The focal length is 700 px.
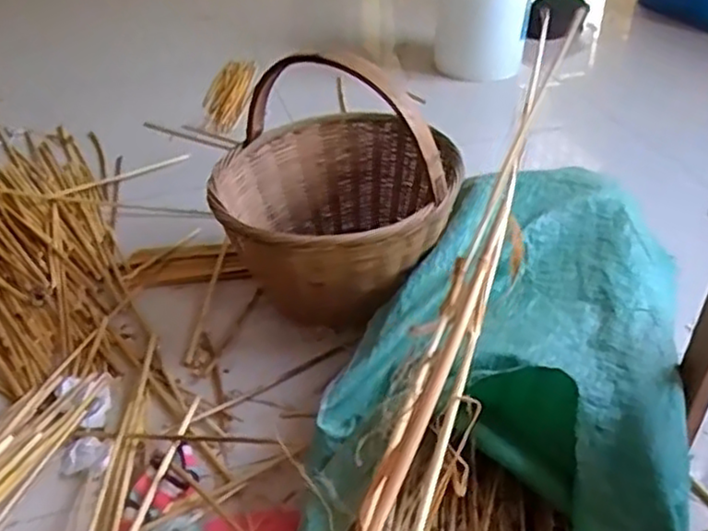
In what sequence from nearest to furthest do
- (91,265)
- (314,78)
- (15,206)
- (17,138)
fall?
(91,265) < (15,206) < (17,138) < (314,78)

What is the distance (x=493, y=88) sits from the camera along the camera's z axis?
2187 millimetres

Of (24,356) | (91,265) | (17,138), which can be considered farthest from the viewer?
(17,138)

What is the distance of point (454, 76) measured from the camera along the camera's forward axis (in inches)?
84.92

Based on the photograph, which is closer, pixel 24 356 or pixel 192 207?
pixel 24 356

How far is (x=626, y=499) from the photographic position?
78.4 cm

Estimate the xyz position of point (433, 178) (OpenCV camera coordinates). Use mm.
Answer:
(121, -132, 1067)

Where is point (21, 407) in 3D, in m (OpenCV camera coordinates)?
(-0.507, 0.217, 1.075)

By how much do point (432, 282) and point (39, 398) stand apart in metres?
0.632

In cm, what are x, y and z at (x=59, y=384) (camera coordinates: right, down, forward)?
(-46.4, 18.8, 110.9)

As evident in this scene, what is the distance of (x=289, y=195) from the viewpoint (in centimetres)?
138.9

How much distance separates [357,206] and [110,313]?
0.512 metres

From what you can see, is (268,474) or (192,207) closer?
(268,474)

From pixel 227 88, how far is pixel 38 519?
1433mm

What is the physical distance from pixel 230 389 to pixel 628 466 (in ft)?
1.972

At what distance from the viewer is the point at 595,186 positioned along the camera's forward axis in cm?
121.5

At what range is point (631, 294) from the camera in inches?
39.57

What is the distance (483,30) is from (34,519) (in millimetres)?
1729

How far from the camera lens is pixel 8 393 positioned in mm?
1127

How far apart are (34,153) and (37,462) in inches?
39.30

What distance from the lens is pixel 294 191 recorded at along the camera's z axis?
139.1 cm

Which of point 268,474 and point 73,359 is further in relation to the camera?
point 73,359

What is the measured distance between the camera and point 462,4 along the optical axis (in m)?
2.040
